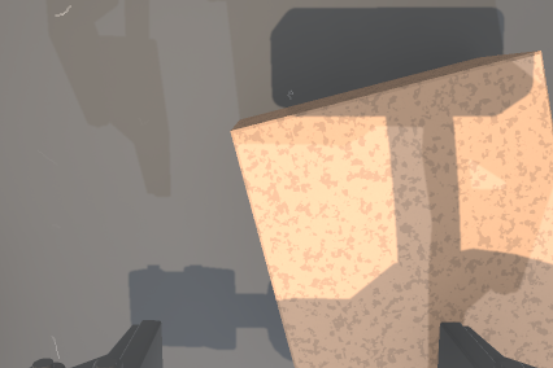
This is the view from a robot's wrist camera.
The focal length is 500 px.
**In order to align with the box at <414, 230>, should the arm translate left or right?**
The answer is right.

**Homework: given the wrist camera view, must the robot's hand move up or down to point directly at the box at <414, 230>?**
Up, toward the box at <414, 230>.

